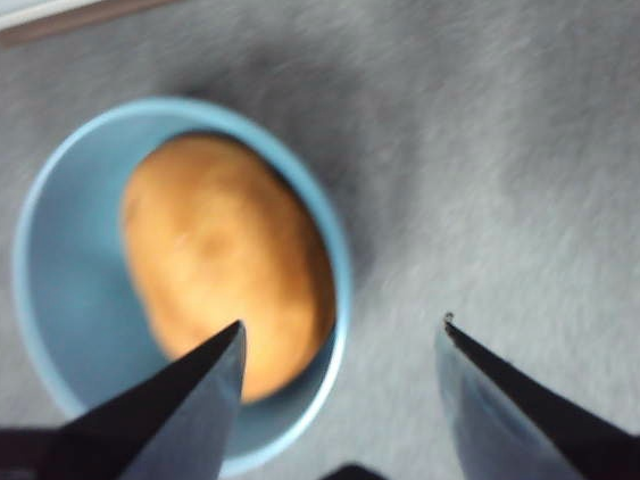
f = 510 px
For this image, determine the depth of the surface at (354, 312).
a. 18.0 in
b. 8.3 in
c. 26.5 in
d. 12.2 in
b.
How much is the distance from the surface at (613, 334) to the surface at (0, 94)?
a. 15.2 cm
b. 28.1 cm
b.
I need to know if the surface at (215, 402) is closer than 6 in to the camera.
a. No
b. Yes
b.
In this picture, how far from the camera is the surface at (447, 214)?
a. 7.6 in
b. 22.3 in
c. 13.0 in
a.
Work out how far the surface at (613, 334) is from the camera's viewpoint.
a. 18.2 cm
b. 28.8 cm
a.
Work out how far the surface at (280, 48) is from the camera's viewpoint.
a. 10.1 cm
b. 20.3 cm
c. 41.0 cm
b.
